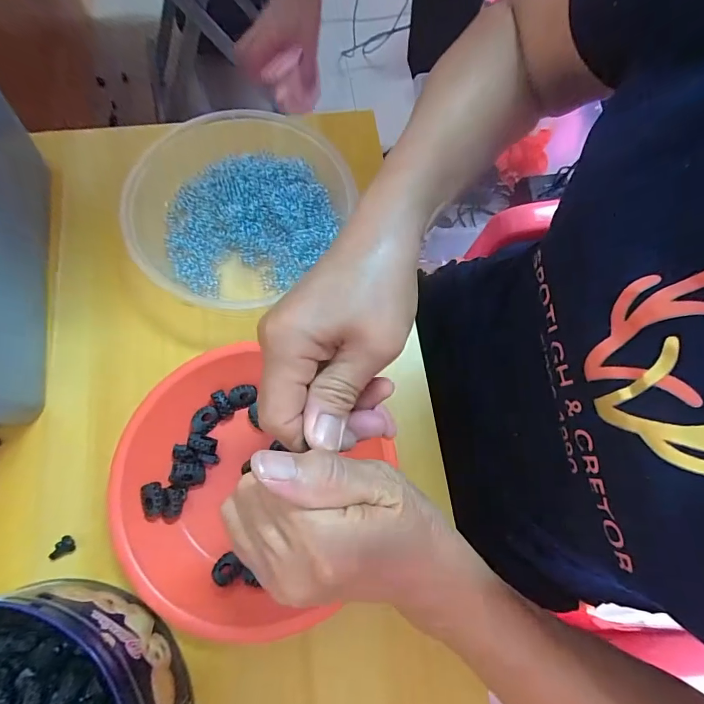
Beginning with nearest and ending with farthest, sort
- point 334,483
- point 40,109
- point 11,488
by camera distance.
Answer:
point 334,483 < point 11,488 < point 40,109

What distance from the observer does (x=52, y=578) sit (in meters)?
0.290

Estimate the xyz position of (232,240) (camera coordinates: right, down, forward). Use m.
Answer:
(-0.105, -0.098, 0.369)

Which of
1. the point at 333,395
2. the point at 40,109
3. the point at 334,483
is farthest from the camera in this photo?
the point at 40,109

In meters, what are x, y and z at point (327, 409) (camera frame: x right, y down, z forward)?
(-0.011, 0.027, 0.199)

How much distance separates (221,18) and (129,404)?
3.730ft

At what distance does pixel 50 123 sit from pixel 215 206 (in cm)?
109.0

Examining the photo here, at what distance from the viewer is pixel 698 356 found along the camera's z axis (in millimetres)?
166

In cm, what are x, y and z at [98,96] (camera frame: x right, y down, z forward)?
(-64.6, -65.1, 106.8)

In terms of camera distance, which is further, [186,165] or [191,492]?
[186,165]

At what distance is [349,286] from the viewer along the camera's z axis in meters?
0.190

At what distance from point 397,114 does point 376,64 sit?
0.182 metres

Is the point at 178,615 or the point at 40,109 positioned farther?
the point at 40,109

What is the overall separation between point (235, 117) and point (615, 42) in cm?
28.7

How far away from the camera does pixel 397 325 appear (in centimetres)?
19.4

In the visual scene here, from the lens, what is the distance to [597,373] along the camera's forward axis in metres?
0.197

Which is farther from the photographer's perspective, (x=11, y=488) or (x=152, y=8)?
(x=152, y=8)

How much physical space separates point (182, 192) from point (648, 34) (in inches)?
13.80

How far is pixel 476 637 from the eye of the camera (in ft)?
0.670

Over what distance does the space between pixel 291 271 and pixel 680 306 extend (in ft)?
0.899

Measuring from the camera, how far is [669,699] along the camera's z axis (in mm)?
226

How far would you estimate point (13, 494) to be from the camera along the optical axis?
1.008 feet

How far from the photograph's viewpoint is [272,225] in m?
0.370
